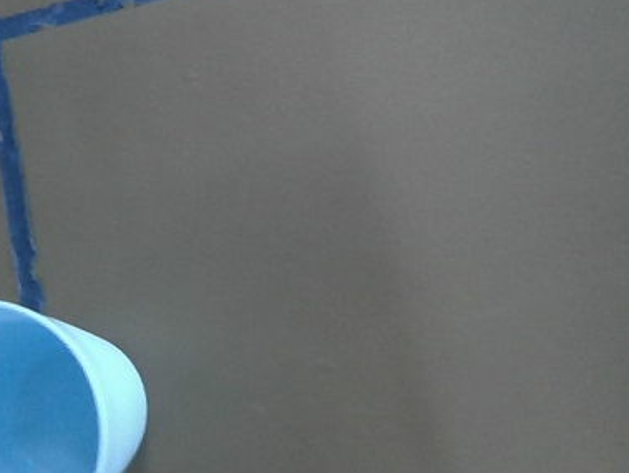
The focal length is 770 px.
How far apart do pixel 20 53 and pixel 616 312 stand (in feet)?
0.84

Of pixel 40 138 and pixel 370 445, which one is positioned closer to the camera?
pixel 370 445

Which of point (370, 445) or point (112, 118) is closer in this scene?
point (370, 445)

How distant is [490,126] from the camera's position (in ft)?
0.98

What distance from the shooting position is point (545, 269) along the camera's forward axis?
29.2 centimetres

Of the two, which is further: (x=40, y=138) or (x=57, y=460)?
(x=40, y=138)

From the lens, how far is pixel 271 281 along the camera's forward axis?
29.7cm

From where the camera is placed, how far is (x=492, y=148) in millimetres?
298

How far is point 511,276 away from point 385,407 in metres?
0.07

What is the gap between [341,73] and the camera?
30.4 cm

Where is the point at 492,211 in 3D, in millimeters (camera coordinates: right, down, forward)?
(68, -10, 295)

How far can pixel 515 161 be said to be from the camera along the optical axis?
29.7 centimetres

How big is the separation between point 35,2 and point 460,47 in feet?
0.58

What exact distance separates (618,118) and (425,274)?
96mm

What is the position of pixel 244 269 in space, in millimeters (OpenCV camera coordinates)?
(-27, 13, 298)

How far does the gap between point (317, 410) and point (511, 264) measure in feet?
0.30

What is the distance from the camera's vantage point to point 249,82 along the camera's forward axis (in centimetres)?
30.6

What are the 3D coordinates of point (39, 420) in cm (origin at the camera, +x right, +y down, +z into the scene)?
(-10.3, 6.9, 29.0)

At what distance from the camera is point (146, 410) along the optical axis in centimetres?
29.4

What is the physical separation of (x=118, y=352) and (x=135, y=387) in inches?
0.67

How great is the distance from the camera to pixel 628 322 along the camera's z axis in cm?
28.8
